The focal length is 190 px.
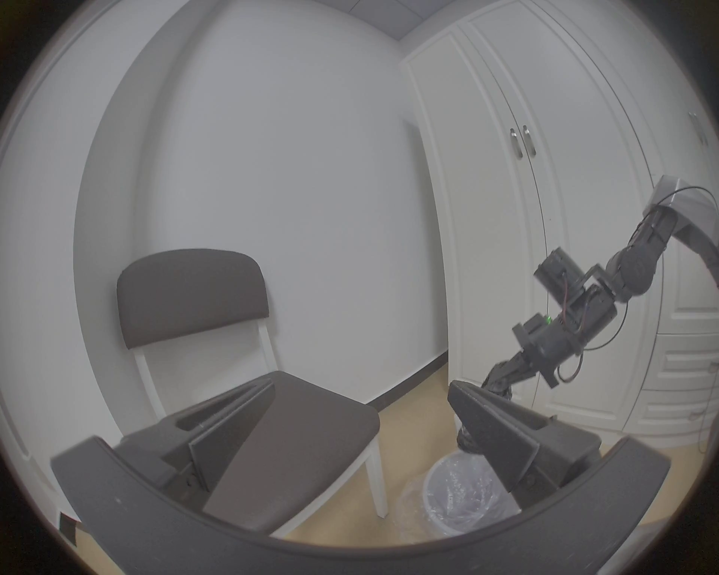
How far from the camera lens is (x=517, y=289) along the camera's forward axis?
0.543m

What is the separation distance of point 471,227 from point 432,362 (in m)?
0.821

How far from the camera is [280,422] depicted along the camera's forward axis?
0.977ft

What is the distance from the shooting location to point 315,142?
0.648 m

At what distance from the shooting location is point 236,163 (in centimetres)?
49.1

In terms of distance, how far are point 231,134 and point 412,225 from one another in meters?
0.896

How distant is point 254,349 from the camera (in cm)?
54.0

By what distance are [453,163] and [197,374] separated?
3.750 feet

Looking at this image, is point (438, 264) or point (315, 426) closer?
point (315, 426)

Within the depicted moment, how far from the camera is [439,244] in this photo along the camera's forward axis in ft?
3.701

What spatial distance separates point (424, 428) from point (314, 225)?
36.94 inches

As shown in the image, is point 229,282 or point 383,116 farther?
point 383,116

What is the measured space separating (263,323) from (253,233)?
0.278 m

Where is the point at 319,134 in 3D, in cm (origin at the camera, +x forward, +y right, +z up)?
(65.4, -16.4, 62.6)

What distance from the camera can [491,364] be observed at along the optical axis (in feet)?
2.129

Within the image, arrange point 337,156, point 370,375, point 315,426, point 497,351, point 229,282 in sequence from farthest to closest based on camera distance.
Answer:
point 370,375, point 337,156, point 497,351, point 229,282, point 315,426

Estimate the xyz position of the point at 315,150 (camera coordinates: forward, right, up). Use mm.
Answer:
(651, -171, 540)

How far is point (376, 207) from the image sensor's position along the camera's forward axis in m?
0.830

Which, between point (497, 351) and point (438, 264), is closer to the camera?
point (497, 351)

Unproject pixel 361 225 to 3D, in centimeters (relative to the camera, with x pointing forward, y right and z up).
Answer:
(78.4, 0.7, 26.2)

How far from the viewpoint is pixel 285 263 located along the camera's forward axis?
1.998 ft

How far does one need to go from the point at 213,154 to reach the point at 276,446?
2.564 ft

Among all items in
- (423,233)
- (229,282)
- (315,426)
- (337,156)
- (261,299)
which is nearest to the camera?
(315,426)
